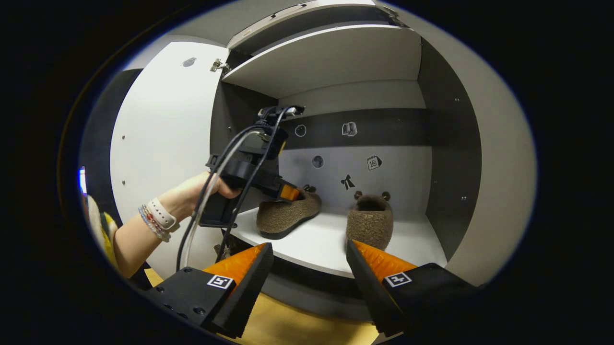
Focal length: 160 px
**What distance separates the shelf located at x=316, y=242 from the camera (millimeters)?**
roughly 267 mm

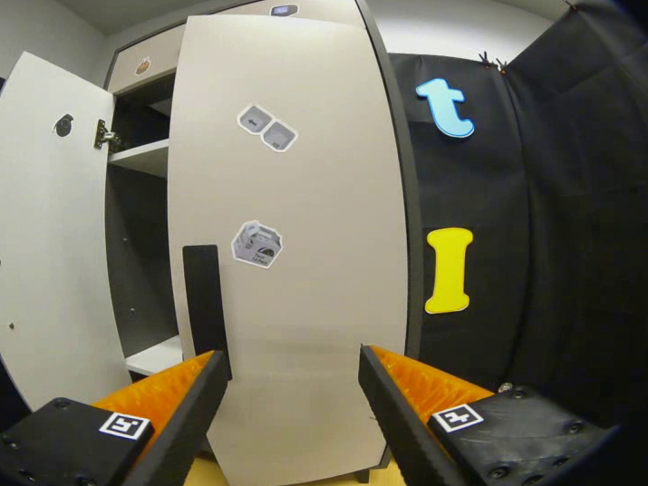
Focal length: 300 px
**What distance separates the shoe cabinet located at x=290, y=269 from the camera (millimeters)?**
roughly 322 mm

